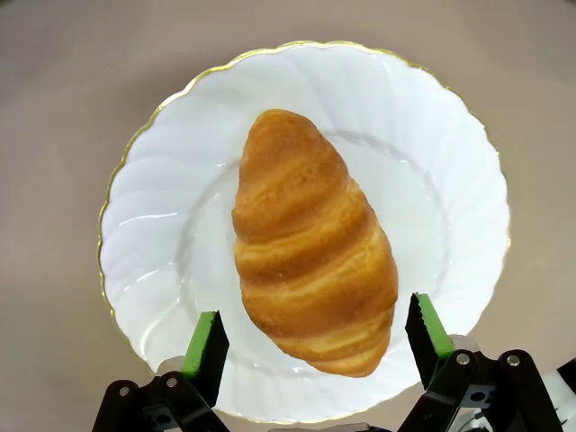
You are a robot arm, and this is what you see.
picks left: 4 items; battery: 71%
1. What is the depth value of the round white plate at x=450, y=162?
about 147 millimetres
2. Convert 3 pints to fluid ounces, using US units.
3 US pints is 48 US fluid ounces.
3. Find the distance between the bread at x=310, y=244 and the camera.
about 118 millimetres
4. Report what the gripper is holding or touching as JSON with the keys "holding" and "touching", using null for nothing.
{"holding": null, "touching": null}
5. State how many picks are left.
There are 4 items left to pick.
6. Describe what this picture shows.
A golden-brown pastry sits on a white plate with a scalloped gold rim, with two black gripper fingers with green edges reaching in from the bottom.
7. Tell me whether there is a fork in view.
No, there isn't.
